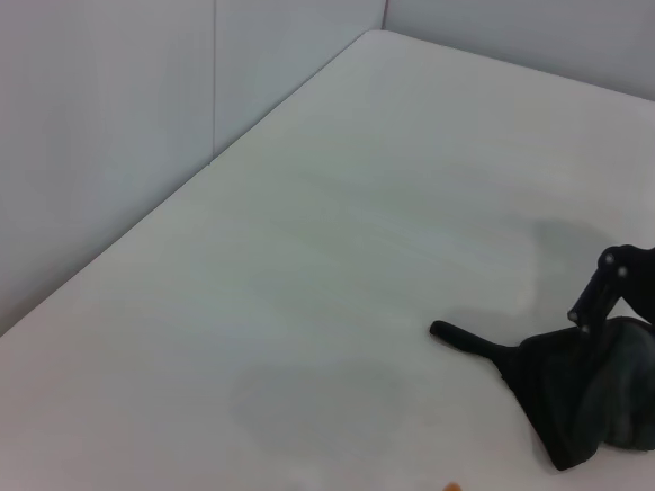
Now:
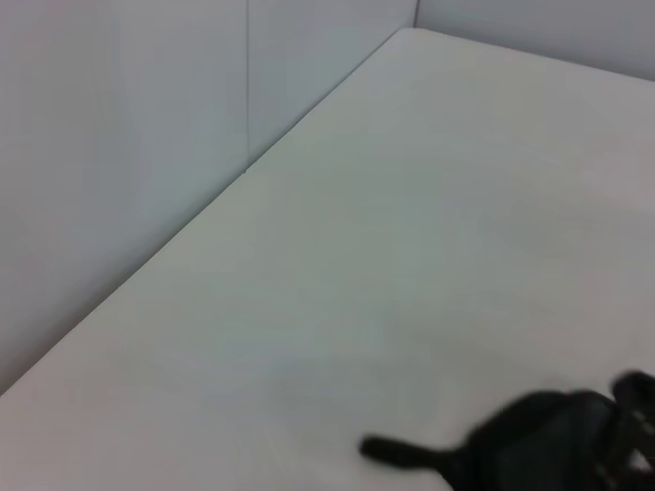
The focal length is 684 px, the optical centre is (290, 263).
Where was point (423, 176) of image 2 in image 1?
[386, 174]
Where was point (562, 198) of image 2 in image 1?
[519, 200]
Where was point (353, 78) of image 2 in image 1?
[321, 76]
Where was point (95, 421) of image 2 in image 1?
[48, 406]
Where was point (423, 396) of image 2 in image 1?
[378, 387]
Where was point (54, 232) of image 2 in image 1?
[11, 215]
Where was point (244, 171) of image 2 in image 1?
[209, 164]
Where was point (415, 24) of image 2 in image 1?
[383, 26]
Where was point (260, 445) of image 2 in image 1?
[215, 432]
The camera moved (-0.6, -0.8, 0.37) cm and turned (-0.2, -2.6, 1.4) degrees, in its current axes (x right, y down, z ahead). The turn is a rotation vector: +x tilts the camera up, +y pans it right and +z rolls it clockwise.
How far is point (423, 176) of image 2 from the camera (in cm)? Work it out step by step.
Same point in image 1: (386, 174)
Lens distortion: small
Corrected for the turn = (386, 174) rotated by (0.2, 2.6, -1.4) degrees = (416, 168)
Disparity in y = 168 − 176 = -8 px, too small to triangulate
Depth by eye ≈ 61.4 cm
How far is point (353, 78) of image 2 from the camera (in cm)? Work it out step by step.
Same point in image 1: (321, 76)
Lens distortion: small
Corrected for the turn = (321, 76) rotated by (0.2, 2.6, -1.4) degrees = (348, 72)
Disparity in y = 72 − 78 = -6 px, too small to triangulate
Depth by eye ≈ 75.2 cm
